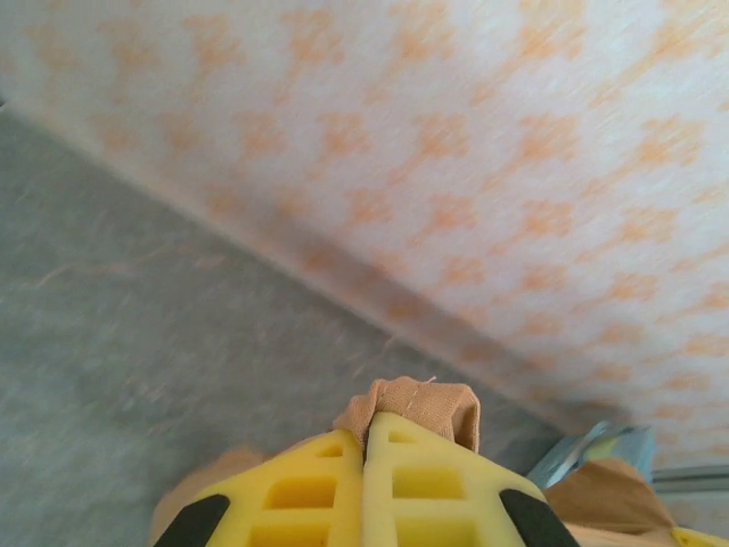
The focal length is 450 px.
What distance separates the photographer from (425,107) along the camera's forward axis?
400 mm

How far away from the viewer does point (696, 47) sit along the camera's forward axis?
314 mm

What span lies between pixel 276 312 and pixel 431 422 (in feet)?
1.617

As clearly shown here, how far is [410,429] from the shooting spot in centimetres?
8.0

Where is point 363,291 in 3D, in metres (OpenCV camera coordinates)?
(0.007, 0.023, 0.630)

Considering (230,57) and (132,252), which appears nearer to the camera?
(230,57)

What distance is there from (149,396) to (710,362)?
2.201 ft

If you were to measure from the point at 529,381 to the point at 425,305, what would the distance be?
231mm

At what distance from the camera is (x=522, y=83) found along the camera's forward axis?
0.363 metres

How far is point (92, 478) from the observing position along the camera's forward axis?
40.2 cm

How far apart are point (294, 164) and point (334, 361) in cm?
25.8

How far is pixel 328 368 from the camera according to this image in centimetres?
58.0

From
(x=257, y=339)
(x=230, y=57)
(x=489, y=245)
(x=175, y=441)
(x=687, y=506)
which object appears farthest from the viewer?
(x=687, y=506)

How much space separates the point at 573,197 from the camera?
433 mm

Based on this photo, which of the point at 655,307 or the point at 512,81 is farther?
the point at 655,307

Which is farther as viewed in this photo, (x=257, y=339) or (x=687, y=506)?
(x=687, y=506)

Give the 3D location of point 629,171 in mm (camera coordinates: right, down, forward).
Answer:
(242, -92, 398)

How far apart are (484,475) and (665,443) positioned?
887mm

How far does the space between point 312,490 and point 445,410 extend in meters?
0.040

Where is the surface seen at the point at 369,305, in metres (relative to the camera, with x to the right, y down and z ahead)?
(0.015, 0.045, 0.648)

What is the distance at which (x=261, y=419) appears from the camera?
506 mm

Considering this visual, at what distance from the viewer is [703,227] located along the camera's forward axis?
0.421 m

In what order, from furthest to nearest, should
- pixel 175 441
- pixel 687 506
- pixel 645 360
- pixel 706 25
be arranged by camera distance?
pixel 687 506 → pixel 645 360 → pixel 175 441 → pixel 706 25
